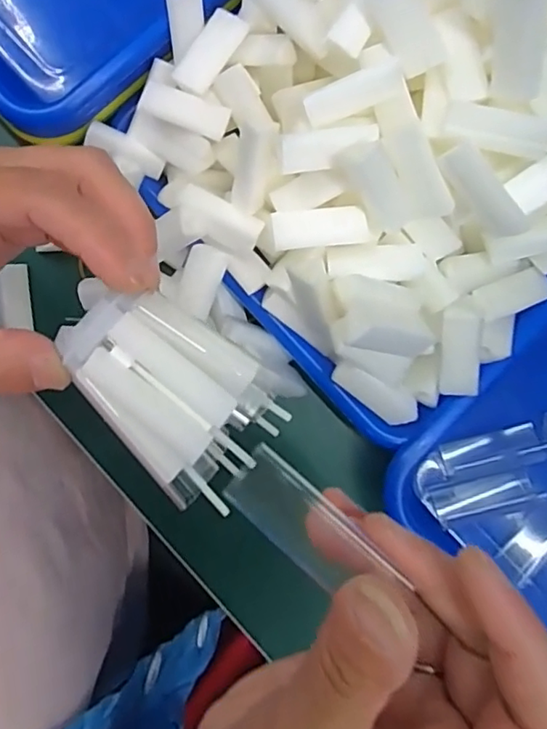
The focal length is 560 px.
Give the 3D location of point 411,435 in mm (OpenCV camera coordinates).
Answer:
(69, 28, 320)

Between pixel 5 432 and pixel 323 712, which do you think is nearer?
pixel 323 712

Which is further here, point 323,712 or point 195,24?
point 195,24

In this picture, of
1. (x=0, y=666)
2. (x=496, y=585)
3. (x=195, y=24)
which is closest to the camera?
(x=496, y=585)

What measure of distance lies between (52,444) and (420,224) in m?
0.227

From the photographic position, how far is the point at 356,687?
16.8 cm

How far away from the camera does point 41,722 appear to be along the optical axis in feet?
0.771

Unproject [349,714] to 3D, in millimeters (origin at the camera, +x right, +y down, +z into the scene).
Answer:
(17, 80, 171)

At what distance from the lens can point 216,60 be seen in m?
0.254

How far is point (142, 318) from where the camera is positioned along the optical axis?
0.585ft

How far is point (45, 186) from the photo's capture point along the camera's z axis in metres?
0.156

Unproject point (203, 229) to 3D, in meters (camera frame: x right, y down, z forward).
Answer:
(-0.035, -0.069, 0.269)

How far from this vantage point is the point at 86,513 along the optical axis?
0.332m

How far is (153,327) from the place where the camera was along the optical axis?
0.179 metres

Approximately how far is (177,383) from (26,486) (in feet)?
0.451

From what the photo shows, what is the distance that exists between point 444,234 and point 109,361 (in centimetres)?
18.5

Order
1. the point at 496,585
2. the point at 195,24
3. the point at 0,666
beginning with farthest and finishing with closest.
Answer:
the point at 195,24 → the point at 0,666 → the point at 496,585

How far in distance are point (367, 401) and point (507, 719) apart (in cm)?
15.0

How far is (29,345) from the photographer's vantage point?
0.585 ft

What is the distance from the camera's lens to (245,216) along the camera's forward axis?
0.271 meters

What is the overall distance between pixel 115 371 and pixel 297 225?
12.6 cm
